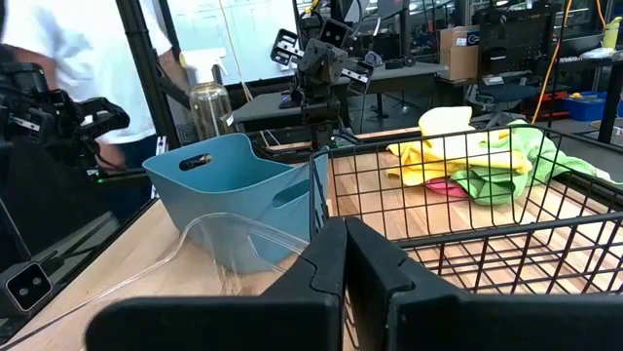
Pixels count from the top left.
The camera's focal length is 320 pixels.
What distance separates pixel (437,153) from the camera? around 19.9 in
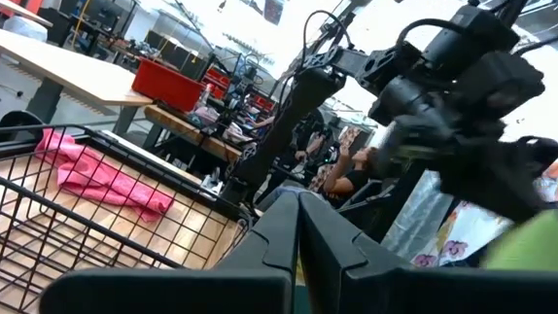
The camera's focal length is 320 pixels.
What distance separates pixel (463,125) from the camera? around 11.1 in
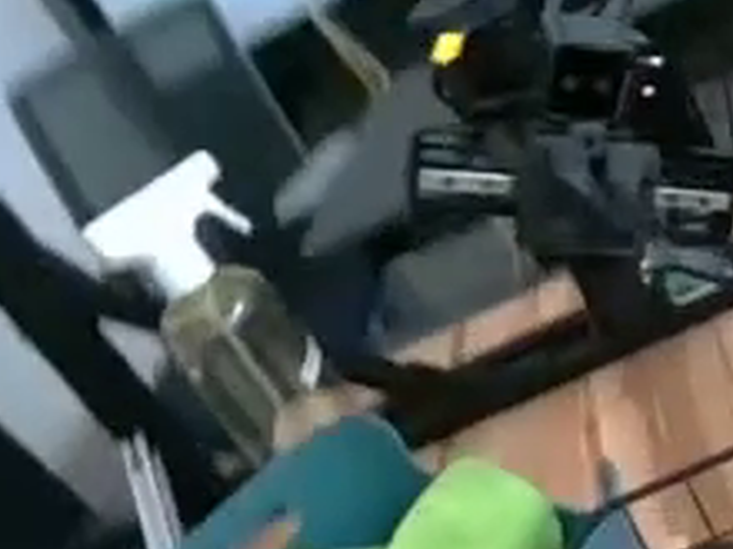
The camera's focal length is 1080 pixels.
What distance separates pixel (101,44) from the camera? around 91.3 in
